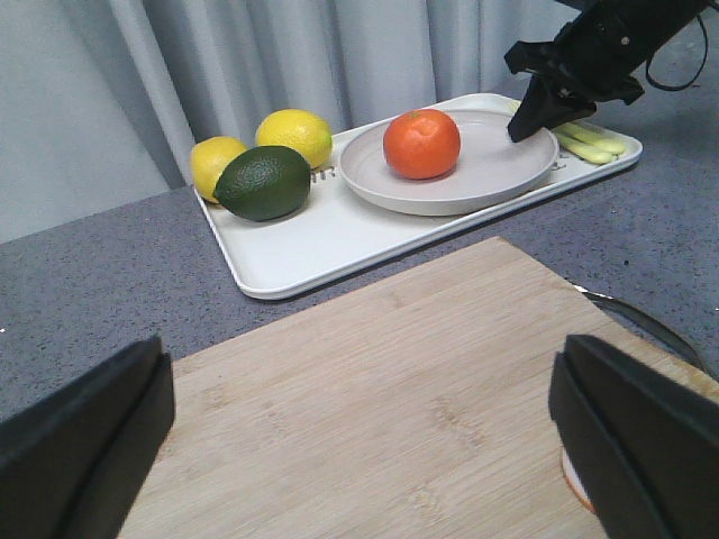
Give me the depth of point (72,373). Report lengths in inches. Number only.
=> 14.4
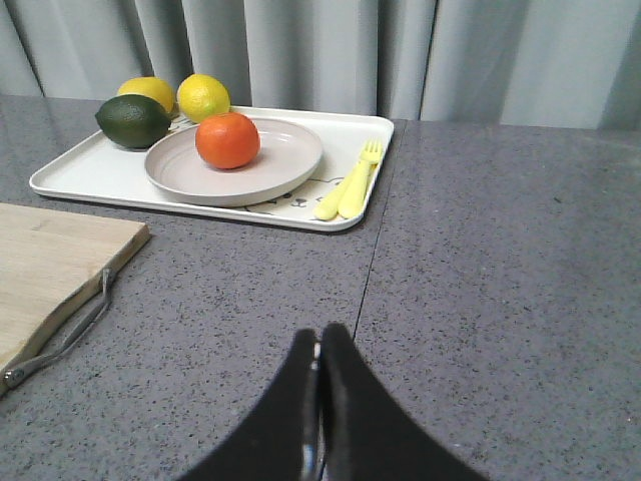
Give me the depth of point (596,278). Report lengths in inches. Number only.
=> 15.7
